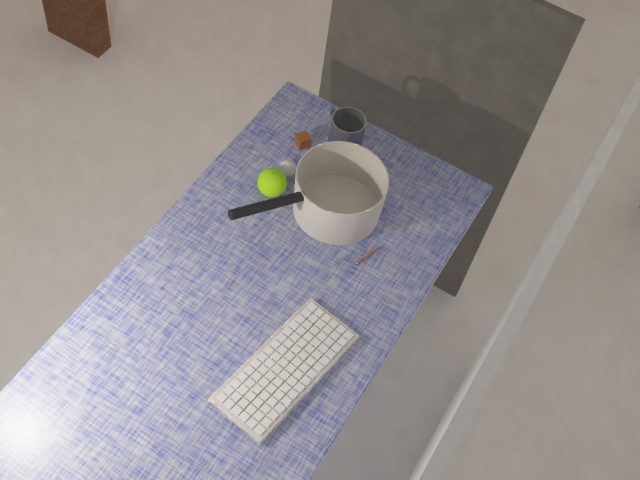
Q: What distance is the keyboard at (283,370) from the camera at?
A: Its depth is about 1.62 meters.
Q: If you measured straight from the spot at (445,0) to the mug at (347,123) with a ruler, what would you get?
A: 0.36 meters or so.
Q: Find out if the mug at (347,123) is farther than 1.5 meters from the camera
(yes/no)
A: yes
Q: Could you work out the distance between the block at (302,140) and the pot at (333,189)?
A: About 0.14 meters, straight-line.
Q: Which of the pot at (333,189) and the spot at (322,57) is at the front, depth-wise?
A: The pot at (333,189), by the look of it.
